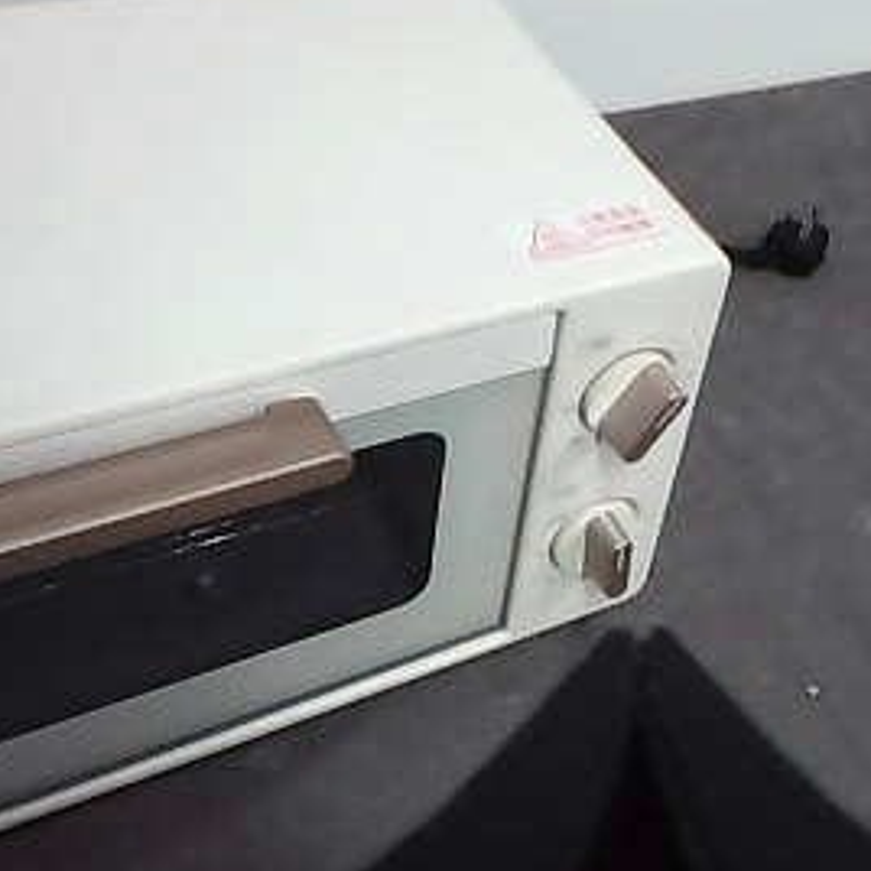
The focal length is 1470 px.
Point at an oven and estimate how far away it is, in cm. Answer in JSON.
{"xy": [63, 320], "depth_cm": 40.5}
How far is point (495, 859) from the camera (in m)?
0.09
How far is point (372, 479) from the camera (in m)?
0.47
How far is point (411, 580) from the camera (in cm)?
51.4
